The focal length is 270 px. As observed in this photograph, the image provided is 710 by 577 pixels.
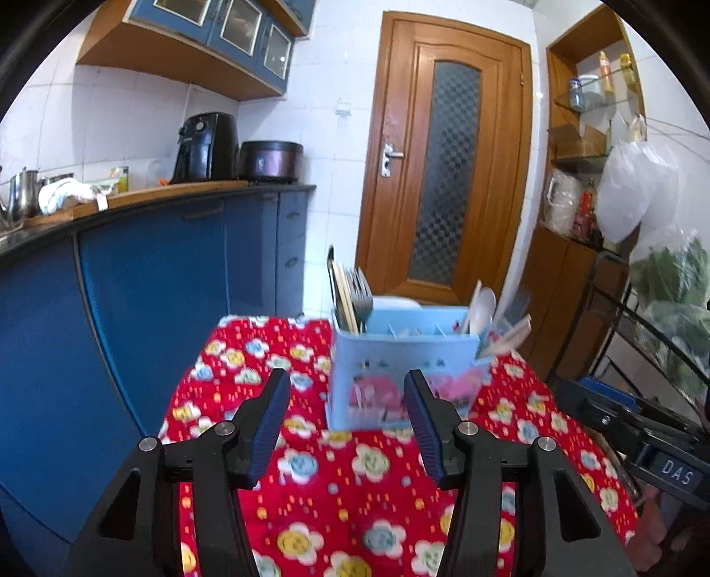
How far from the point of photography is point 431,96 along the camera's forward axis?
1.067m

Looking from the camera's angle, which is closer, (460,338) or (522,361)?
(460,338)

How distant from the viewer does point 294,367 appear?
402 millimetres

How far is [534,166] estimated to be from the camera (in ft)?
3.570

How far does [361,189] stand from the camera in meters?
1.346

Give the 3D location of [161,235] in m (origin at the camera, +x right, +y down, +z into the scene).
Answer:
(-0.400, -0.148, 0.472)

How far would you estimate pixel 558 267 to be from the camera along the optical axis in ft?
2.931

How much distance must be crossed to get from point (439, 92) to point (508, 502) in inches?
62.37

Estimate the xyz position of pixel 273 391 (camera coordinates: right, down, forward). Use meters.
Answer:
(-0.028, 0.032, 0.096)

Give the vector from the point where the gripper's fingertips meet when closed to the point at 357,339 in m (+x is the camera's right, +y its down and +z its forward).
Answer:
(0.007, -0.004, 0.110)

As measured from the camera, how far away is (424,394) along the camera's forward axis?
9.5cm

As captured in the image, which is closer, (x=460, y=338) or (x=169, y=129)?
(x=460, y=338)

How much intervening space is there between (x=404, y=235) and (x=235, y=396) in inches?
49.87

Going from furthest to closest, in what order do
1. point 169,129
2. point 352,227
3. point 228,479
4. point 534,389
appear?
1. point 352,227
2. point 169,129
3. point 534,389
4. point 228,479

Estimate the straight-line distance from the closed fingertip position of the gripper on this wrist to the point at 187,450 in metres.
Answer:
0.083

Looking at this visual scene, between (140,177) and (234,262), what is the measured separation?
57.1 cm

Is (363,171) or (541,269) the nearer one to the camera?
(541,269)

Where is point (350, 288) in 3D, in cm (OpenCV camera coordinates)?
(0.1, -1.6, 28.5)

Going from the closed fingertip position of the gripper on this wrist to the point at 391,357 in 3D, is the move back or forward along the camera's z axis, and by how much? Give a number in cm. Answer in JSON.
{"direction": "forward", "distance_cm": 12.0}

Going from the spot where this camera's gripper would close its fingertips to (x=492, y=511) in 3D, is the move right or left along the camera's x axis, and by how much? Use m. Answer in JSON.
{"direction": "right", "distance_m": 0.033}

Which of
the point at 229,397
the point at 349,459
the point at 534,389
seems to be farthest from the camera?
the point at 534,389

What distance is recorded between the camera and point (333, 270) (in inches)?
10.84

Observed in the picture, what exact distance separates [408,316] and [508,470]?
0.250m

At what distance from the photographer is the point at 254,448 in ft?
0.225

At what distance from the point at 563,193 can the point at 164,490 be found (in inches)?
56.50

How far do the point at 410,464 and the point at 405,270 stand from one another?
130.9 cm

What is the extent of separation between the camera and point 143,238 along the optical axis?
0.419m
